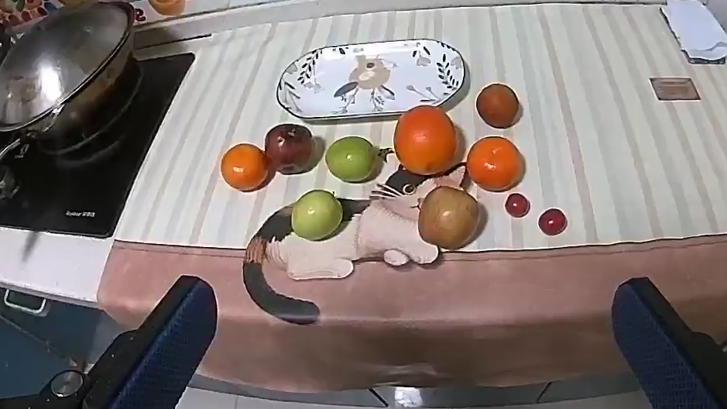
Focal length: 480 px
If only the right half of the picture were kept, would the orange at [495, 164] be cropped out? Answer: no
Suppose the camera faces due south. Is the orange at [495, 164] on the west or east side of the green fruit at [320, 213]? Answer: west
